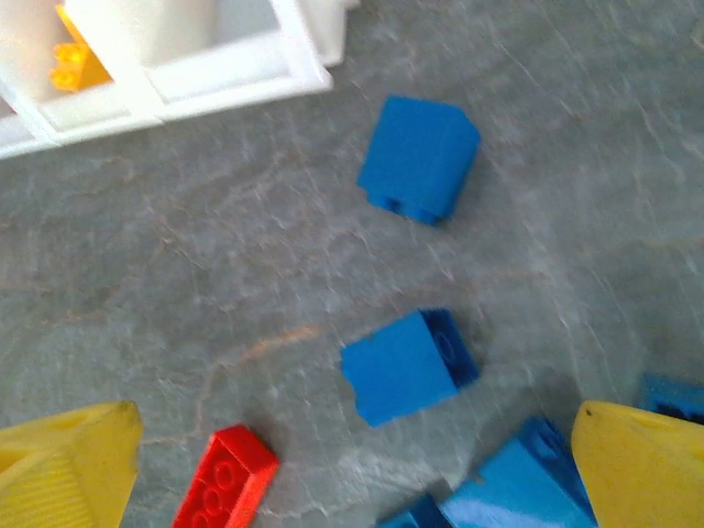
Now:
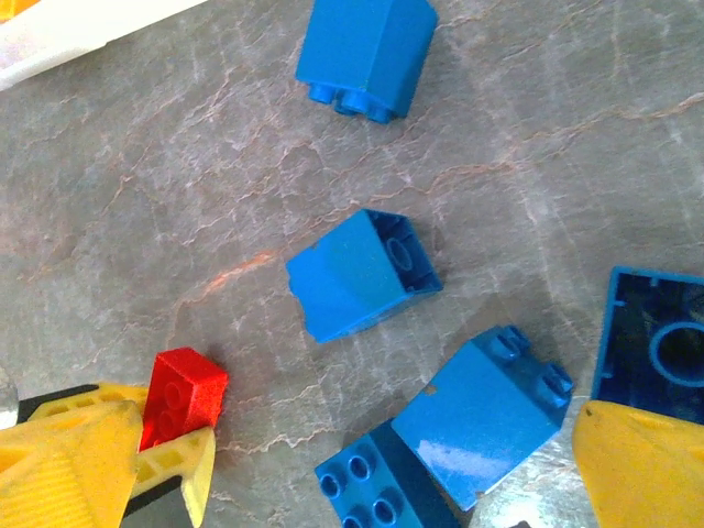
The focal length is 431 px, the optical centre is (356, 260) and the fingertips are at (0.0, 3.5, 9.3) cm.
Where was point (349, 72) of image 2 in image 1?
[406, 187]
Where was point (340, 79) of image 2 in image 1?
[398, 192]
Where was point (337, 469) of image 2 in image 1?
out of view
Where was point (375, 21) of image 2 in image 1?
[434, 148]
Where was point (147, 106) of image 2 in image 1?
[194, 175]
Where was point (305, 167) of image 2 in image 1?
[351, 252]
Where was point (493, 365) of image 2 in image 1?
[537, 464]
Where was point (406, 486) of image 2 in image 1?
out of view
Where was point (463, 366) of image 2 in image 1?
[510, 462]
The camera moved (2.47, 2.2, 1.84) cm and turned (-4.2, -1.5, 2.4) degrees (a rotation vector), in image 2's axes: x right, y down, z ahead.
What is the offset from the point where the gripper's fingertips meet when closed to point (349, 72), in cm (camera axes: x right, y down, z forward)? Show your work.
Match in image 1: (406, 187)
Lens distortion: small
With the camera's turn undone = (406, 187) rotated by (4.2, 1.5, -2.4) degrees = (415, 151)
Shift in y = 151 - 72 = 79 px
Pixels from centre = 151 - 260 = -109 px
Depth = (focal length * move down - pixels from centre * move ahead) / shift = (431 * 2.2 - (-109) * 1.84) / 79 = (948.2 - (-200.56)) / 79 = 1148.76 / 79 = 14.5 cm
Right of the camera = (x - centre x) * depth / focal length = (349 - 356) * 14.5 / 431 = -0.2 cm
Down from the camera = (y - centre y) * depth / focal length = (72 - 260) * 14.5 / 431 = -6.3 cm
From the fingertips = (right, down, depth) - fingertips = (-0.2, -6.3, 14.5) - (0.0, 3.5, 9.3) = (-0.2, -9.8, 5.2) cm
Between the fingers? no
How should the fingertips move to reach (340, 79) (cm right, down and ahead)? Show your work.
Match in image 1: (398, 192)
Lens distortion: small
With the camera's turn undone = (398, 192) rotated by (4.2, 1.5, -2.4) degrees = (407, 157)
Shift in y = 157 - 79 = 78 px
Pixels from centre = 157 - 260 = -103 px
Depth = (focal length * move down - pixels from centre * move ahead) / shift = (431 * 2.2 - (-103) * 1.84) / 78 = (948.2 - (-189.52)) / 78 = 1137.72 / 78 = 14.6 cm
Right of the camera = (x - centre x) * depth / focal length = (340 - 356) * 14.6 / 431 = -0.5 cm
Down from the camera = (y - centre y) * depth / focal length = (79 - 260) * 14.6 / 431 = -6.1 cm
From the fingertips = (right, down, depth) - fingertips = (-0.5, -6.1, 14.6) - (0.0, 3.5, 9.3) = (-0.5, -9.6, 5.3) cm
Between the fingers? no
